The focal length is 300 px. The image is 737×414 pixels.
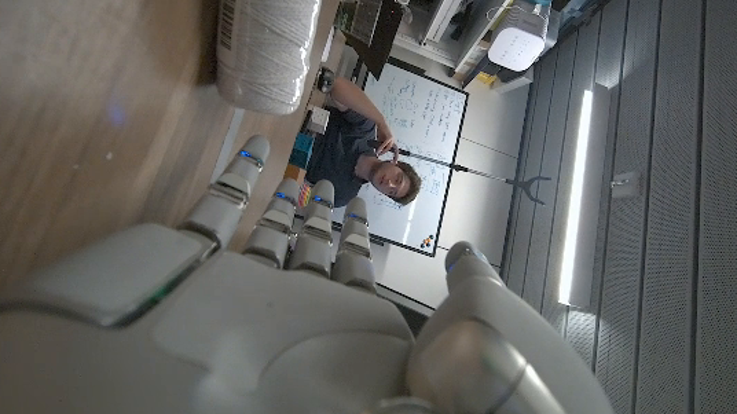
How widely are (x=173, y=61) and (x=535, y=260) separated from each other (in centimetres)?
229.8

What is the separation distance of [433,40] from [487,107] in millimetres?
666

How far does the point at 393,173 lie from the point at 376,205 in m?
0.608

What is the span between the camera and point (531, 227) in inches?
85.93

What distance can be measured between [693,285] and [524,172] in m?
1.317

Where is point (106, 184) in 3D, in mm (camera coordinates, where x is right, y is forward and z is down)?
(-103, 120, -8)

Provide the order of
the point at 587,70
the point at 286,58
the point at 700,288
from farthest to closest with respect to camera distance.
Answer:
1. the point at 587,70
2. the point at 700,288
3. the point at 286,58

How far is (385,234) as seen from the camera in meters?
2.024

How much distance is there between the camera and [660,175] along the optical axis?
4.703 ft

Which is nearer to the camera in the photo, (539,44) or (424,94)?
(539,44)

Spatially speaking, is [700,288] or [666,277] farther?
[666,277]

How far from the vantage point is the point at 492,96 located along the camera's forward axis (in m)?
2.521

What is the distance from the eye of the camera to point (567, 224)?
1732mm

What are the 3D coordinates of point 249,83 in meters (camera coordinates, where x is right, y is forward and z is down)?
(-0.061, 0.155, -0.059)

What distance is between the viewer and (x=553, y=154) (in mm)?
2162

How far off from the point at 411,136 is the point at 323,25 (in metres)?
1.772

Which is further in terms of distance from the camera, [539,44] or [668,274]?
[539,44]

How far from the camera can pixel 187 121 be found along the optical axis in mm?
163

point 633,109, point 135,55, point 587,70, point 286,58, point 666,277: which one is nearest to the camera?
point 135,55

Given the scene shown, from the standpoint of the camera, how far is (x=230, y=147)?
233 millimetres

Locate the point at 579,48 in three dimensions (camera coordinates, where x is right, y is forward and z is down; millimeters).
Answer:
(1542, 2199, -1070)

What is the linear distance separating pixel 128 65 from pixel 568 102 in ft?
8.605

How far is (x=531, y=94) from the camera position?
258.5 centimetres
